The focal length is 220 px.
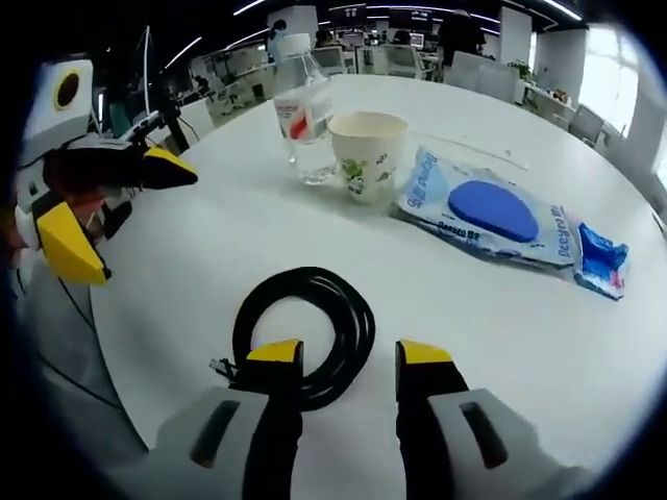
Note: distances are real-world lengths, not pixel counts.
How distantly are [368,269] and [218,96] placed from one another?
5.079 m

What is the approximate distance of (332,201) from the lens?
0.234m

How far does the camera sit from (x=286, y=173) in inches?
11.04

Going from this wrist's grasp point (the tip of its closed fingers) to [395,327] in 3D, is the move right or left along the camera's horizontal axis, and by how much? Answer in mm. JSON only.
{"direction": "right", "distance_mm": 24}

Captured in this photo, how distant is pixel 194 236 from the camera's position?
0.736 ft

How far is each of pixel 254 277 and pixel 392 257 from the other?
0.122 meters

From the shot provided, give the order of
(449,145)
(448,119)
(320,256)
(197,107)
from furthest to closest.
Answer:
(197,107) → (448,119) → (449,145) → (320,256)

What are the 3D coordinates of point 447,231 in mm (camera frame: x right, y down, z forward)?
(93, -10, 185)

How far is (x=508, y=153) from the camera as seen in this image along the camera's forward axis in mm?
288

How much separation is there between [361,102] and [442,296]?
0.494m

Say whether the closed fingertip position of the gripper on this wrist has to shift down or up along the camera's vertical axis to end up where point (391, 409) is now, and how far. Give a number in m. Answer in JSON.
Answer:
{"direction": "down", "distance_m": 0.052}

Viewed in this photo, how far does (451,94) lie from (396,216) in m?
0.639

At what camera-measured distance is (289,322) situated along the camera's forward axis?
6.12 inches

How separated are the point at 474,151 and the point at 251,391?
1.279 feet

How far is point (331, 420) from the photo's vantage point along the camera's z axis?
108mm

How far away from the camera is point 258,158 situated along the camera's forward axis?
1.054 feet

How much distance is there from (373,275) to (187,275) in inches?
7.58

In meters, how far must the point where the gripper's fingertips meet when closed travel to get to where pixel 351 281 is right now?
0.052

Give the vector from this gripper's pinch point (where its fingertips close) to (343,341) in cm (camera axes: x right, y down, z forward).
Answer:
(-1.3, 1.1, 1.0)

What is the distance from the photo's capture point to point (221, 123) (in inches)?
118.07

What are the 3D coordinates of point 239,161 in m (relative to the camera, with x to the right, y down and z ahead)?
(-0.181, -0.138, 0.327)

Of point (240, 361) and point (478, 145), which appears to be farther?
point (478, 145)

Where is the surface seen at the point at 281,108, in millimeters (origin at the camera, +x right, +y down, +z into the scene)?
(-62, -131, 180)

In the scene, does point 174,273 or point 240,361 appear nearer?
point 240,361

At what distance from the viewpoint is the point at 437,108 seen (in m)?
0.421

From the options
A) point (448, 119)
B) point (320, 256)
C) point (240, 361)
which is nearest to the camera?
point (240, 361)

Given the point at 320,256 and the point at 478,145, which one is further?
the point at 478,145
